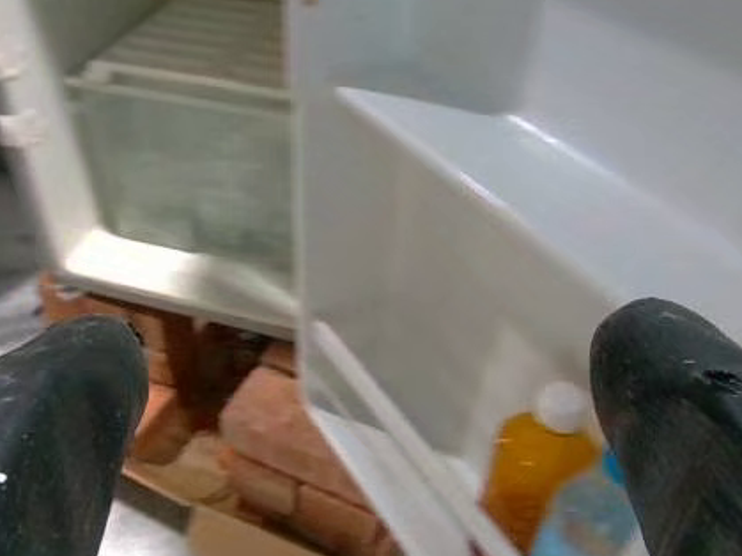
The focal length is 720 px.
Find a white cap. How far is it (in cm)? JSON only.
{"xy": [560, 402], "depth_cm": 42.9}
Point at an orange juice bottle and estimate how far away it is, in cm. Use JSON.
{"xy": [544, 447], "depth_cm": 44.4}
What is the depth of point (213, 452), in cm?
98.2
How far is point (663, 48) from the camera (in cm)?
33.0
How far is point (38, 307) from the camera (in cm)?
119.6
